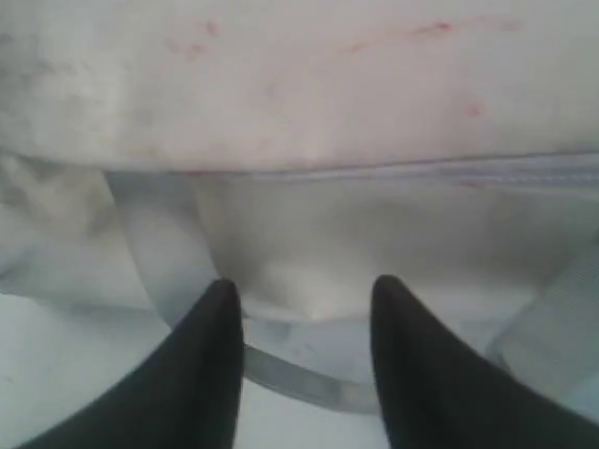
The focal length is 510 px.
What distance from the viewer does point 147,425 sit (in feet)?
0.222

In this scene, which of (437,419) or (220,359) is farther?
(220,359)

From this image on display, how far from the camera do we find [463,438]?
0.062m

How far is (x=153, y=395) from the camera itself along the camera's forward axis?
7.6 cm

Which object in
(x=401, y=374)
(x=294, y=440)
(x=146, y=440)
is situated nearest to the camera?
(x=146, y=440)

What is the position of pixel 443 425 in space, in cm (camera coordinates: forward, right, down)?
(6.7, 1.8, 2.5)

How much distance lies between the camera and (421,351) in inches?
3.38

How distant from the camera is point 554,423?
65 mm

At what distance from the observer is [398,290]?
0.108 metres

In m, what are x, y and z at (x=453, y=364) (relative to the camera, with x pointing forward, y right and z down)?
(0.082, 0.024, 0.021)

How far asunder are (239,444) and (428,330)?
0.803ft

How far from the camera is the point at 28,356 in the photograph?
341 millimetres

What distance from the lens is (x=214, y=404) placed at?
3.65 inches

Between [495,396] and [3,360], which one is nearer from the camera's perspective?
[495,396]

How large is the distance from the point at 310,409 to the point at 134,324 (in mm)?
116

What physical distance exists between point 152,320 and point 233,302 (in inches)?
8.78

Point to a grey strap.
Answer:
(313,383)
